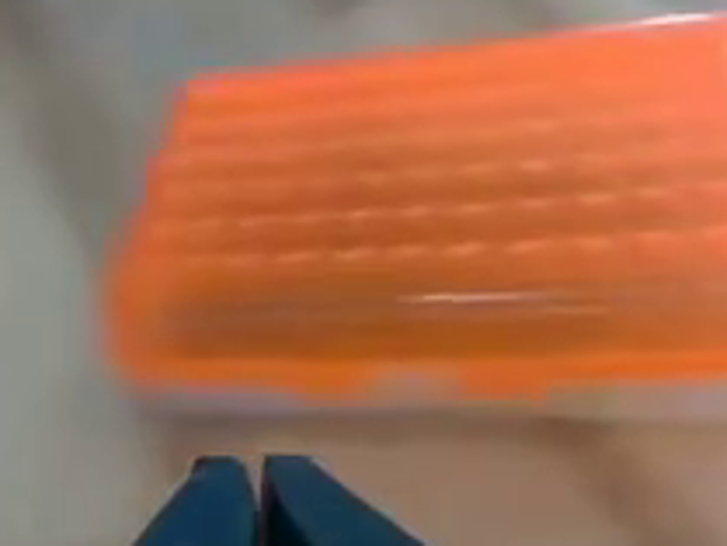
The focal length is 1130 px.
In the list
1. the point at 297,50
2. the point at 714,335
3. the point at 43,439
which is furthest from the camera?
the point at 297,50

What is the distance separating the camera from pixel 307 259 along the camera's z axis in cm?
36.1

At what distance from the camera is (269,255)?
0.36 metres

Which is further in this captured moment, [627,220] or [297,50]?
[297,50]

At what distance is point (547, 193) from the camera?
0.35 metres

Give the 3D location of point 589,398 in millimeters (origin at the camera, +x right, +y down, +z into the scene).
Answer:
(68, 39, 365)

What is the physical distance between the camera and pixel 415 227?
0.36 metres

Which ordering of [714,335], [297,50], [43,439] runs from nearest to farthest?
1. [714,335]
2. [43,439]
3. [297,50]

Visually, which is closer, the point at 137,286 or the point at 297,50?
the point at 137,286

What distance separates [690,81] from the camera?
36.9 centimetres

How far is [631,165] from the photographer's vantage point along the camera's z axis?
0.35m

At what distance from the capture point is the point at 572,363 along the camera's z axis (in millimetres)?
330

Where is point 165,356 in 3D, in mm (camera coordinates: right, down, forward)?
(-65, 27, 361)

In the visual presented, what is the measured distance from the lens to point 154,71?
545 millimetres

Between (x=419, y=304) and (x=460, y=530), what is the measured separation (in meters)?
0.07

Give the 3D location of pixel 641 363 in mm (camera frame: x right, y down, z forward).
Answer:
(75, 25, 327)

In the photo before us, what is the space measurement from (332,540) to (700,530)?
26.9 cm

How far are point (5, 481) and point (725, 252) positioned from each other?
24.7 cm

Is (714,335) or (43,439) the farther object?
(43,439)

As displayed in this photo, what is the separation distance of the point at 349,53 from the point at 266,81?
10.1cm

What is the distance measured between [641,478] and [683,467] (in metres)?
0.01

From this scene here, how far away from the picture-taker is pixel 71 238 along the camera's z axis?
0.47 meters

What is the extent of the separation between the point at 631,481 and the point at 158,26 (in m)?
0.34
